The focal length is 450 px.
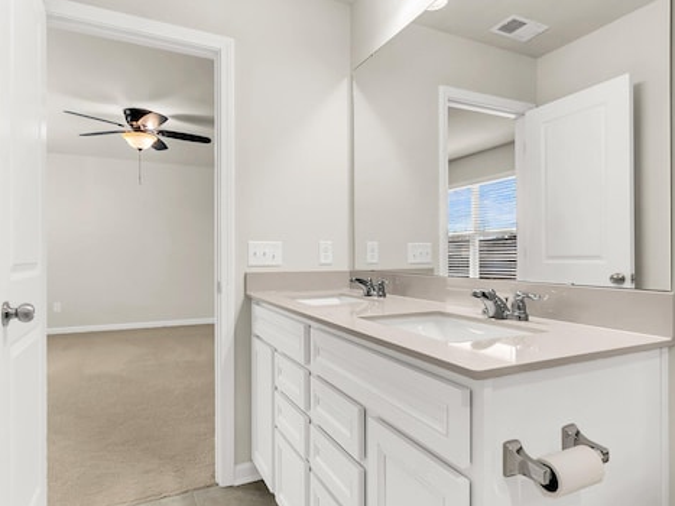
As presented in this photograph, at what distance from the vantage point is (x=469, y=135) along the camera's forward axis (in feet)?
5.21

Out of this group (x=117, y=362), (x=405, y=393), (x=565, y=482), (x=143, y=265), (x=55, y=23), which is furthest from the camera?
(x=143, y=265)

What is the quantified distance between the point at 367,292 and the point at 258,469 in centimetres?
92

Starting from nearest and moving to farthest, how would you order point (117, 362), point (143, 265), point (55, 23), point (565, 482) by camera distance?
point (565, 482) → point (55, 23) → point (117, 362) → point (143, 265)

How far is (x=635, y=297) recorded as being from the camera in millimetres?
1041

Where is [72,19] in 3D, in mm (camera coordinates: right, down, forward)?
(-1049, -931, 1812)

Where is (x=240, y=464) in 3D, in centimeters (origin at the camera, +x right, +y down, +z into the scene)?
(-44, 96, 210)

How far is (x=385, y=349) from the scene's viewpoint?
1011mm

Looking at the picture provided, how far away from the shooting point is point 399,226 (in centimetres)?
203

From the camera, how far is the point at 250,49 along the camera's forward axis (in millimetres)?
2122

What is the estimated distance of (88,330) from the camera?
5993mm

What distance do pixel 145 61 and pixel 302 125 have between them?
5.28ft

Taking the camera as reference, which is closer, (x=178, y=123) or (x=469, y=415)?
(x=469, y=415)

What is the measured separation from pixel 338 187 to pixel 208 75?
67.3 inches

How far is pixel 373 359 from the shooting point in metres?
1.06

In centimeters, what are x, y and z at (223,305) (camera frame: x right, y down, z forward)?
(-51, 24, 207)

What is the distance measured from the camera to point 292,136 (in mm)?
2204

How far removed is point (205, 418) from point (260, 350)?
1.24 m

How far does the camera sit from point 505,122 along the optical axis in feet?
4.63

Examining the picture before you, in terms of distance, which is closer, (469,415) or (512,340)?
(469,415)

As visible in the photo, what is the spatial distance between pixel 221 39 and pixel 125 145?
12.9 ft

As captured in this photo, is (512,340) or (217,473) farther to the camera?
(217,473)

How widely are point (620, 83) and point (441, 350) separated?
0.81 meters
